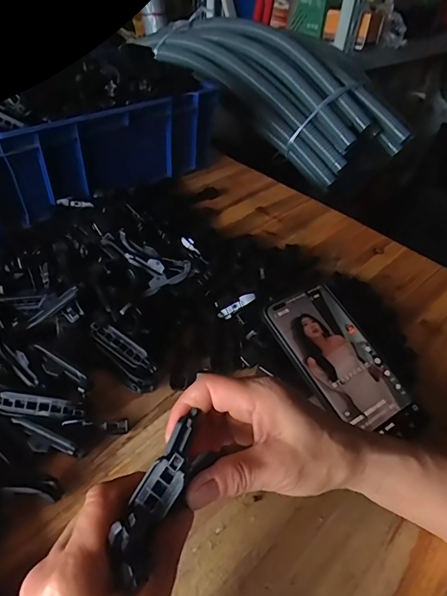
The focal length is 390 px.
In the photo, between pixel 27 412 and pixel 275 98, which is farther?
pixel 275 98

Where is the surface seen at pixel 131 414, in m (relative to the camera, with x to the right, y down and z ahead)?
(-0.080, 0.102, 0.344)

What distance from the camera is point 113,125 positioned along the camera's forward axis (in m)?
0.51

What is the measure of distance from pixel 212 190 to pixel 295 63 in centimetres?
35.8

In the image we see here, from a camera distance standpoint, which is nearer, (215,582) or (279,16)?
(215,582)

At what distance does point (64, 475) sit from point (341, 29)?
0.98m

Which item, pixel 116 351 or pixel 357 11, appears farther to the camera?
pixel 357 11

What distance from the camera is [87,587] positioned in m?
0.17

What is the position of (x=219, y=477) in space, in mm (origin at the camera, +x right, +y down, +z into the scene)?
(-2, 97, 213)

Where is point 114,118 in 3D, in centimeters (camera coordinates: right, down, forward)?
(-13.9, -23.0, 50.5)

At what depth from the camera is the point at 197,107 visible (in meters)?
0.58

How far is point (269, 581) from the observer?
0.26 meters

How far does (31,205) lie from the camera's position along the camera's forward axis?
0.50 meters

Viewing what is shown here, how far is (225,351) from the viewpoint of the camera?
0.39m

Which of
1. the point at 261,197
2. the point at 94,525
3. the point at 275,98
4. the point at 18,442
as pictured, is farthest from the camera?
the point at 275,98

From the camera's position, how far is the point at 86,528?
181mm

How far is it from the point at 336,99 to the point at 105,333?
0.65 metres

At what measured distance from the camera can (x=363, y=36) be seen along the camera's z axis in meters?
0.87

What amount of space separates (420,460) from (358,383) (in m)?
0.10

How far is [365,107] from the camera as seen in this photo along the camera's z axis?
0.76m

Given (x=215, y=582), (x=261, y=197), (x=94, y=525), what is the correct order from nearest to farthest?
(x=94, y=525)
(x=215, y=582)
(x=261, y=197)

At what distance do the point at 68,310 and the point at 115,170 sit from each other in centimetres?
26.1

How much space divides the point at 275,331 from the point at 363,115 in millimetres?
590
